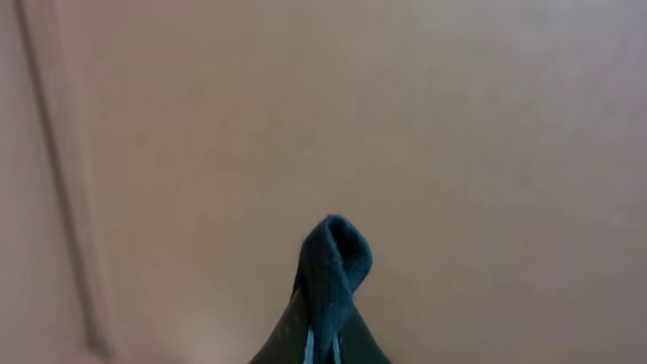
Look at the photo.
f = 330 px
Prompt: Farther one, the surface at (149, 295) or the surface at (477, 225)?
Response: the surface at (149, 295)

Prompt: Please verify whether the lens is less than 0.6 metres from the surface at (611, 141).
Response: yep

Prompt: Could you estimate how far the surface at (581, 338) is from the camera? No need to be exact.
Response: 0.33 metres

Prompt: Is the surface at (375, 82) farther from the camera than the surface at (378, 334), or is it the other way around?
Response: the surface at (378, 334)

Prompt: Give me the depth of the surface at (610, 35). No need to be exact.
Response: 0.24 metres

Prompt: Now find how far the surface at (378, 334) is from the surface at (611, 141). No need to be exact.
Response: 0.31 metres

Prompt: Please give distance of the surface at (149, 295) from the surface at (477, 225). No need to be exact.
Response: 0.49 metres

